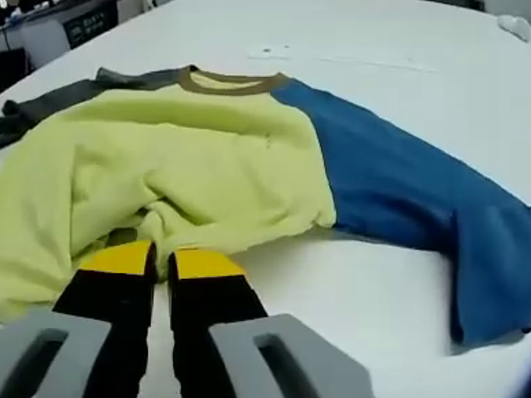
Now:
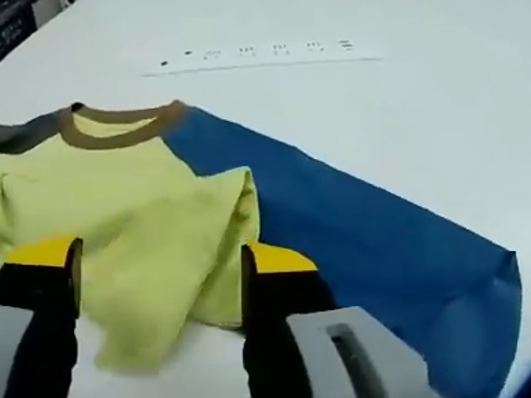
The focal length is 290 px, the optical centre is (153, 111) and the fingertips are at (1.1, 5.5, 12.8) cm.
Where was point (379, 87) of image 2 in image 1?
[433, 89]
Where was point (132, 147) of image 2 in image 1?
[244, 97]
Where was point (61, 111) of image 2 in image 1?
[177, 70]
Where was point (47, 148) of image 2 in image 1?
[167, 91]
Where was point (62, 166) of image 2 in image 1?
[183, 102]
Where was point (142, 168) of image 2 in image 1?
[253, 109]
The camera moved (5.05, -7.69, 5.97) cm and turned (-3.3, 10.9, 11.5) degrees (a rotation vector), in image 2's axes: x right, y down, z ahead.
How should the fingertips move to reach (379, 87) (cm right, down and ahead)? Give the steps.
Match in image 1: (433, 89)
Lens distortion: too large to triangulate
Estimated depth ~ 21.3 cm
Right of the camera ~ 21.5 cm
Down from the camera ~ -2.3 cm
Offset = (right, down, depth) - fingertips = (21.5, -2.3, 21.3) - (1.1, 5.5, 12.8) = (20.4, -7.8, 8.5) cm
Is that point where the fingertips would close? no
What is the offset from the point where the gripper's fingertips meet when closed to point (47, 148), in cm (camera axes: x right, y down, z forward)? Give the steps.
Match in image 1: (167, 91)
Lens distortion: small
With the camera's turn undone = (167, 91) rotated by (3.3, -10.9, -11.5) degrees = (106, 77)
Disparity in y = 77 - 148 = -71 px
Pixels from centre = 77 - 111 = -34 px
Depth = (focal length * move down - pixels from centre * move ahead) / disparity = (290 * (-7.69) - (-34) * 5.97) / (-71) = (-2230.1 - (-202.98)) / (-71) = -2027.12 / (-71) = 28.6 cm
Right of the camera ~ -11.0 cm
Down from the camera ~ 3.9 cm
Offset = (right, down, depth) - fingertips = (-11.0, 3.9, 28.6) - (1.1, 5.5, 12.8) = (-12.1, -1.6, 15.8) cm
Is that point where the fingertips would close? no
